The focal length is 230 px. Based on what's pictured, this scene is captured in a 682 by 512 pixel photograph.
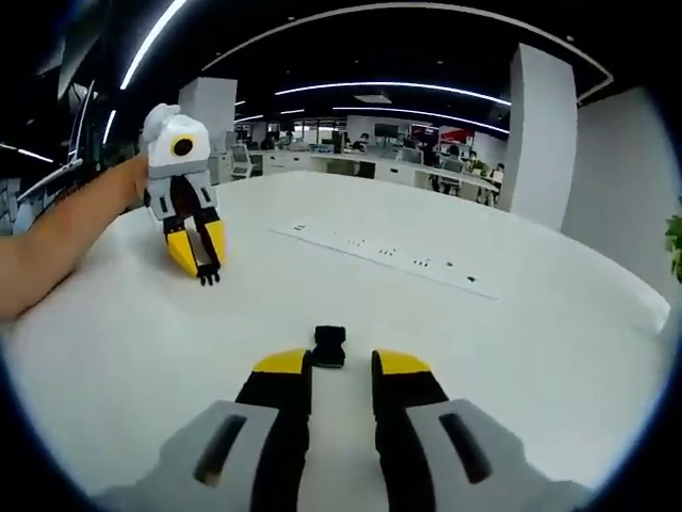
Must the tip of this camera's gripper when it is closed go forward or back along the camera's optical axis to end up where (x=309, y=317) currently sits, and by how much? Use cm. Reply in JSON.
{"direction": "forward", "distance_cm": 3.7}

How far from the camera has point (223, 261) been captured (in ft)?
0.701

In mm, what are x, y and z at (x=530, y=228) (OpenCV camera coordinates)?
(534, -76, 461)

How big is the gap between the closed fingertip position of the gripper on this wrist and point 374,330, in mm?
31

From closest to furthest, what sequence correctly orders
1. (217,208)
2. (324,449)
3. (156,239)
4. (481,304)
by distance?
(324,449), (481,304), (156,239), (217,208)

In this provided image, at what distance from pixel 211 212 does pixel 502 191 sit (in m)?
2.703

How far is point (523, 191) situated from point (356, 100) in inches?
173.51

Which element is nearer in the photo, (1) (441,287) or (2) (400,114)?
(1) (441,287)

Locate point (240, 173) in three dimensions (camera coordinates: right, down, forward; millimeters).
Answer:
(-1477, -1229, 2963)

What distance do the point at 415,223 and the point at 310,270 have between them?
228 millimetres

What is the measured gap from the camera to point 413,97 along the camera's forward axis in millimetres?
4031

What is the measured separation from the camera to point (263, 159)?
2.763 metres

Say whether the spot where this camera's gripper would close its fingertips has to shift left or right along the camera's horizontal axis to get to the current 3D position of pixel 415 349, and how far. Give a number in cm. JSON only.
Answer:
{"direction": "right", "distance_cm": 4.0}

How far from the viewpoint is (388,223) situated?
0.359 m

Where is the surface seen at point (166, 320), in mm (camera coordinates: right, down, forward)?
(-142, 53, 139)

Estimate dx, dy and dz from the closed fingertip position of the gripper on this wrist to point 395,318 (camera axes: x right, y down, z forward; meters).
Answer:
(0.032, -0.007, 0.039)

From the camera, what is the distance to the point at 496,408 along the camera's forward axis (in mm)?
90

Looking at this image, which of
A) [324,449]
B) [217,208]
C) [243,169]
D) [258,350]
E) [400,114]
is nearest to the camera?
[324,449]

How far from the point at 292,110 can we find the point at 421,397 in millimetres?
5881

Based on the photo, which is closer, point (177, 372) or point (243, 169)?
point (177, 372)

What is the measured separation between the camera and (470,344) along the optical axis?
140mm

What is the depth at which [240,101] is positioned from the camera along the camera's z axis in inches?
170.52

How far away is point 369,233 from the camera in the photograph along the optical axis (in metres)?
0.318

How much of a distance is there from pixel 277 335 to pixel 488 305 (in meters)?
0.189

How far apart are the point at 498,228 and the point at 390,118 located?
5.313 m

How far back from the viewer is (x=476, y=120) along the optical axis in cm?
377.2

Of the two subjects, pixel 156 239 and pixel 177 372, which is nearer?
pixel 177 372
